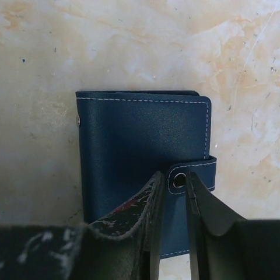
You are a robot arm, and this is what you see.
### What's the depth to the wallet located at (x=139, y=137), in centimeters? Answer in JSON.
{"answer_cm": 14.7}

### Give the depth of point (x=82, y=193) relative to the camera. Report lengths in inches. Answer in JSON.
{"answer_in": 6.4}

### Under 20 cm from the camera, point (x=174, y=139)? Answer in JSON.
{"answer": true}

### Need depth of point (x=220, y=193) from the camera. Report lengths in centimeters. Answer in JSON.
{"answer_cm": 17.8}

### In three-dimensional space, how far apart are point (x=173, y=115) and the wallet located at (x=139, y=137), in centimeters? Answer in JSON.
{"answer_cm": 2.3}

